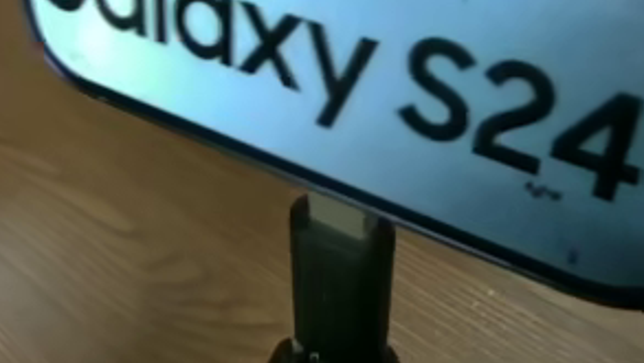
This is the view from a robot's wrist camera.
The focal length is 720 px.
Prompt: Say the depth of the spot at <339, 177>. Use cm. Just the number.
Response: 7

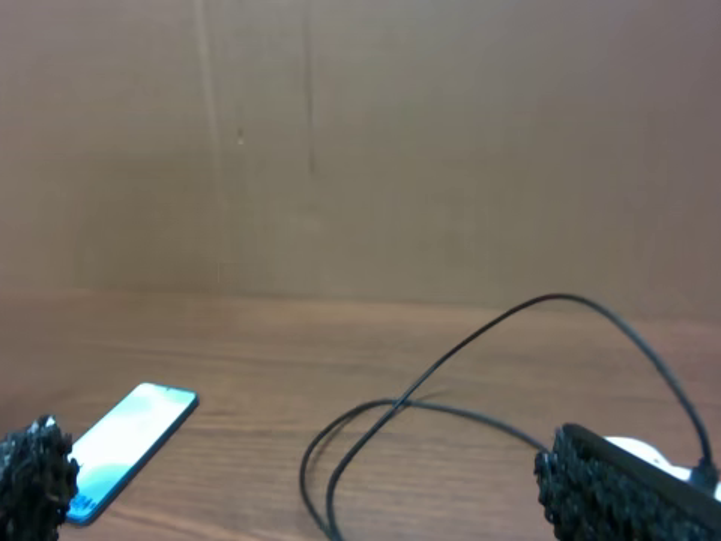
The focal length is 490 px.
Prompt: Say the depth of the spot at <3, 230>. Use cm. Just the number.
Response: 75

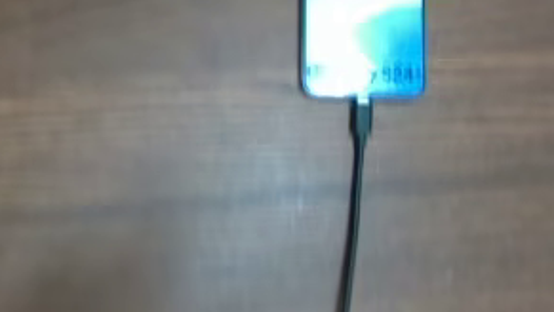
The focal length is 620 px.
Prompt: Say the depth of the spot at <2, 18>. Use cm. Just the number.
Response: 36

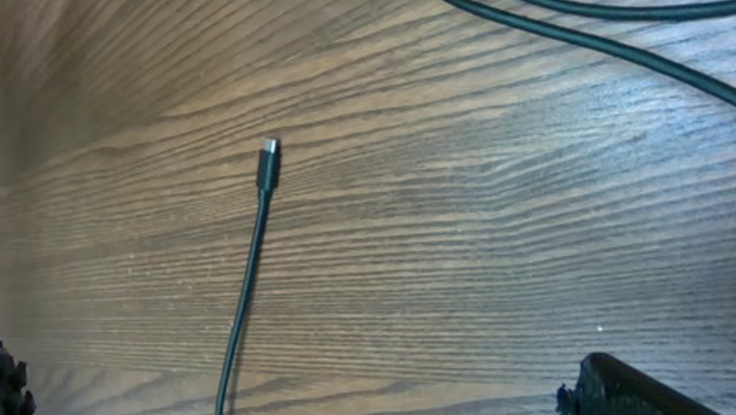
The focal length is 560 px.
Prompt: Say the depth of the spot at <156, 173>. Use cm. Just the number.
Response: 35

